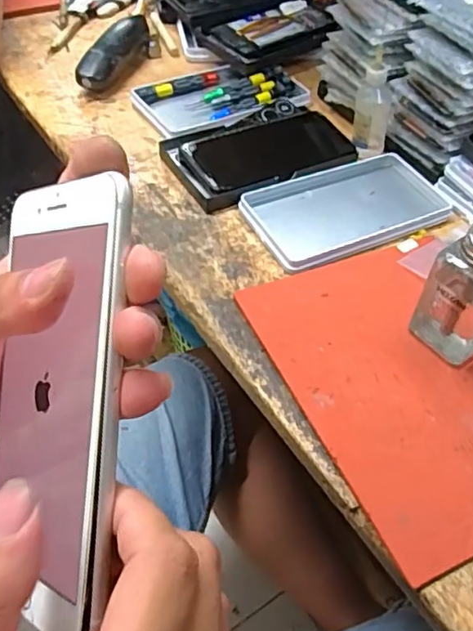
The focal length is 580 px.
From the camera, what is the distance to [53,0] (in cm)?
80.4

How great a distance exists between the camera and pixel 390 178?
0.580 m

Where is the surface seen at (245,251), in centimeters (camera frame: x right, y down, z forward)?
(1.0, -5.4, 50.9)

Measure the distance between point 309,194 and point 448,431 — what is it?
27.7 centimetres

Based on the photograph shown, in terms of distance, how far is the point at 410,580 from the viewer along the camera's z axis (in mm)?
316

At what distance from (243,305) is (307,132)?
352 millimetres

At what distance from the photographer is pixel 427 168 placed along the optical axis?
1.879ft

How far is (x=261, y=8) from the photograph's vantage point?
2.495 feet

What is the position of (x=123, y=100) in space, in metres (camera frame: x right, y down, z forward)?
(-0.120, -0.231, 0.658)

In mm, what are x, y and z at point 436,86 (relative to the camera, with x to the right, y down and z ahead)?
(184, -207, 533)

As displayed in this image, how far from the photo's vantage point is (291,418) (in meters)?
0.397

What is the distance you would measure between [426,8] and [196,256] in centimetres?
31.2

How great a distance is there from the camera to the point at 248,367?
1.397 ft

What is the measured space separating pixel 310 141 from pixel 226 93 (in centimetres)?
12.8

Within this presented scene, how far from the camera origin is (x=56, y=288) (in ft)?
0.631

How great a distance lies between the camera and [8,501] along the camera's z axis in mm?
168
